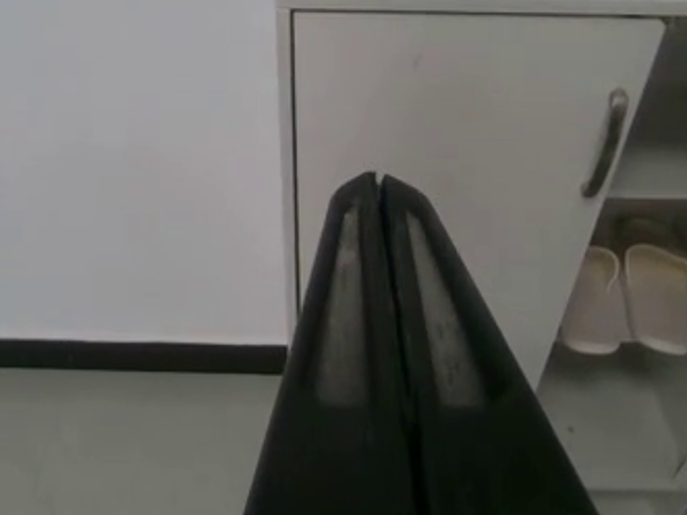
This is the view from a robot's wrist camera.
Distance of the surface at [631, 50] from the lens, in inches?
17.8 in.
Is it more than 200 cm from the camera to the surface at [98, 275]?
No.
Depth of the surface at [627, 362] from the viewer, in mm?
1011 mm.
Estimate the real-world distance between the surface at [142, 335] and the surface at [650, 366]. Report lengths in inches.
30.1 in.
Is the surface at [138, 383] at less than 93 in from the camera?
Yes.
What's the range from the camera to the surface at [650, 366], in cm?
98.6 cm.
